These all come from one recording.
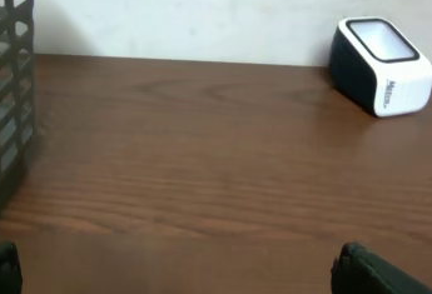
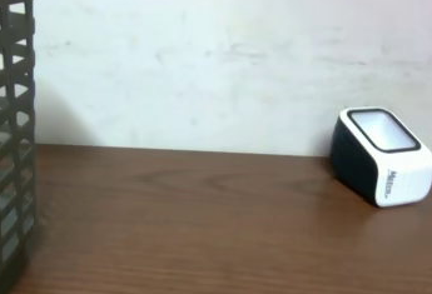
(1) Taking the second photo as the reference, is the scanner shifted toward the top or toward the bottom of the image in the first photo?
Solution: toward the top
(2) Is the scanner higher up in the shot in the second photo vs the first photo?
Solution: no
